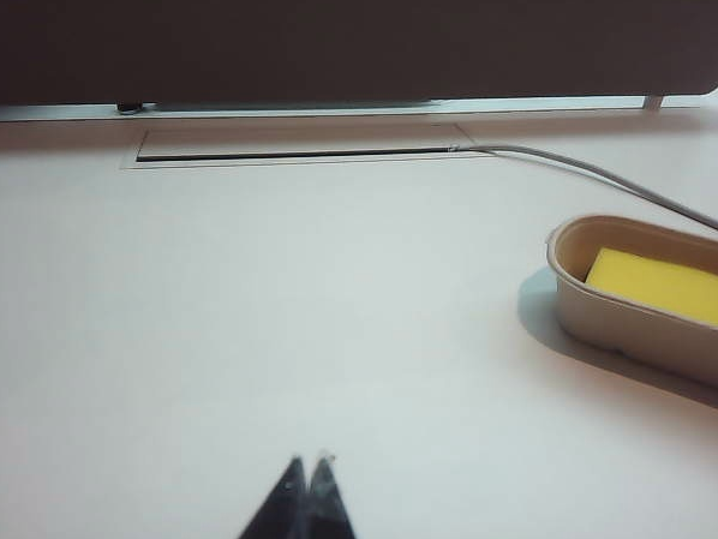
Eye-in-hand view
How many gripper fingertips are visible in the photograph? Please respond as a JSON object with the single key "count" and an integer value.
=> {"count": 2}
dist point (x=283, y=15) to the yellow cleaning sponge at (x=666, y=287)? [cm]
=> around 47.6 cm
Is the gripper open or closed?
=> The gripper appears to be closed or very nearly closed.
How much farther away does point (x=630, y=189) sit than point (x=498, y=509)? [cm]
=> around 29.1 cm
Estimate the camera's range to the yellow cleaning sponge at (x=666, y=287). [cm]
=> around 33.7 cm
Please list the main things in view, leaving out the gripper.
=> The view shows a white tabletop with a slot in it, a grey cable, a beige container with rounded ends, a yellow block-shaped object inside the container, and a dark panel at the back.
Which one is farther, camera-wise: the box at (x=642, y=317) or point (x=283, y=15)?
=> point (x=283, y=15)
